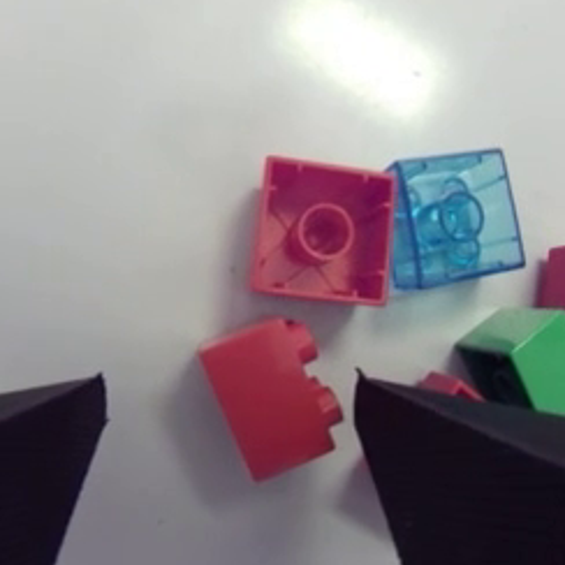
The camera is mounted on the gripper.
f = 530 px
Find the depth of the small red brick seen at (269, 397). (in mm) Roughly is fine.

Depth: 107 millimetres.

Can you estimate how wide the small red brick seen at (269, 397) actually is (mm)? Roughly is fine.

It measures about 21 millimetres.

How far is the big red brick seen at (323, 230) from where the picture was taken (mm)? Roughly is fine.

I'd say 125 millimetres.

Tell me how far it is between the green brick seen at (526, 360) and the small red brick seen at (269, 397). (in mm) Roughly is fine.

Close to 63 millimetres.

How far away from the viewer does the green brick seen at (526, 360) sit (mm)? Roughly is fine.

I'd say 109 millimetres.

